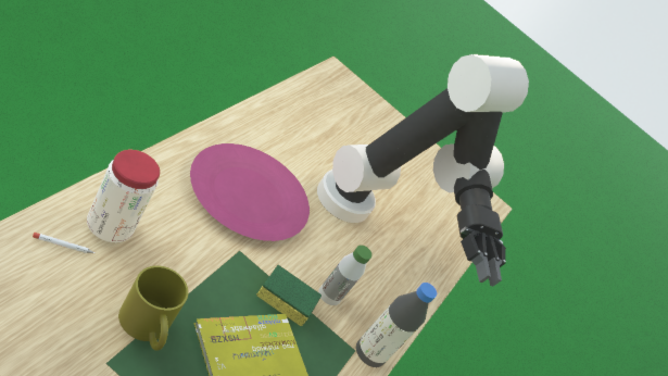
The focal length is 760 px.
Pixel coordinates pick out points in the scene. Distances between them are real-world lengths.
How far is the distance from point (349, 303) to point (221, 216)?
274mm

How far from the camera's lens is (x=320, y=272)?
54.14 inches

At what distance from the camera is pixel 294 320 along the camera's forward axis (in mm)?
1260

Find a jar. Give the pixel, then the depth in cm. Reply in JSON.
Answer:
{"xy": [123, 196], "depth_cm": 112.4}

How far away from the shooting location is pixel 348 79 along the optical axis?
1876mm

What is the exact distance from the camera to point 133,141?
9.055 feet

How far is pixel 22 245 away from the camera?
1120mm

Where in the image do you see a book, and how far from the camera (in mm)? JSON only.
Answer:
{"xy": [259, 368], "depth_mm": 1153}

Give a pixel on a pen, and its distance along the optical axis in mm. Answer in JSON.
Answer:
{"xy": [61, 242], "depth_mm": 1145}

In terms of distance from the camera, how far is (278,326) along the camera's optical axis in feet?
4.02

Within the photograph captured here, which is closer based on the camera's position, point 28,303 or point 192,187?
point 28,303

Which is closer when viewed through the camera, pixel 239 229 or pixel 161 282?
pixel 161 282

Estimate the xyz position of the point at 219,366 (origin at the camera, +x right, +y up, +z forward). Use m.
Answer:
(-0.168, -0.263, 1.123)

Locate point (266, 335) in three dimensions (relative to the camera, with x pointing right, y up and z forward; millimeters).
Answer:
(-106, -232, 1203)

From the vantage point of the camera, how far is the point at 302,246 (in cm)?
139.8

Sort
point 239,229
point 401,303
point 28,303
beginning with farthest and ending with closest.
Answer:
1. point 239,229
2. point 401,303
3. point 28,303

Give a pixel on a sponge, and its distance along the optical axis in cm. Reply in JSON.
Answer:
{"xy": [289, 295], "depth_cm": 125.6}

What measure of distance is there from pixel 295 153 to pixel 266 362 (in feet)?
1.74

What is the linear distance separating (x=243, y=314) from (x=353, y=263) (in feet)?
0.65

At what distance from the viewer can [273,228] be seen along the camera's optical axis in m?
1.38

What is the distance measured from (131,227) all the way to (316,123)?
0.60 metres
